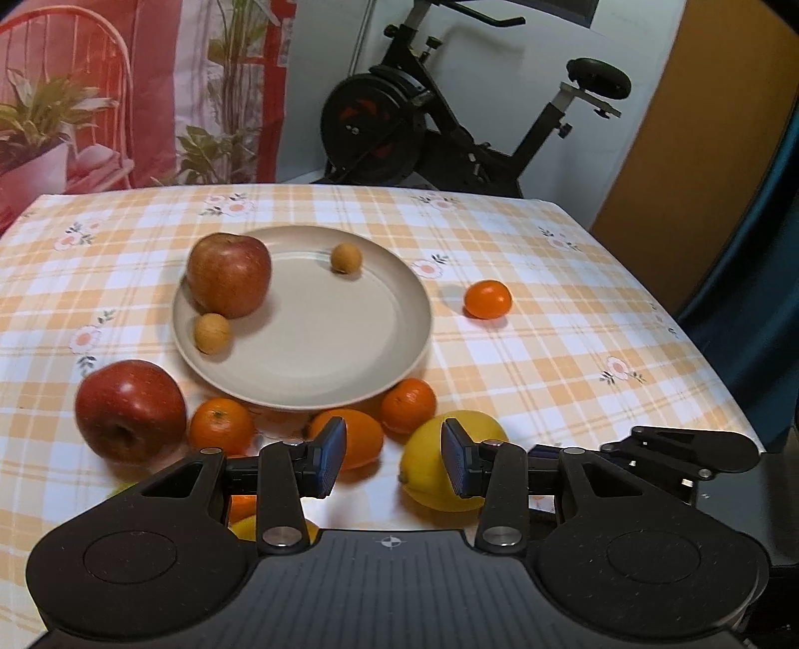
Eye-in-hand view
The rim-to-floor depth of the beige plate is 21 millimetres.
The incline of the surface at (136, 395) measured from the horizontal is 28°.
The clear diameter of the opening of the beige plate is 185 millimetres.
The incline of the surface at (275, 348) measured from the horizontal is 2°.
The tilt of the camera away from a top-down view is 47°.
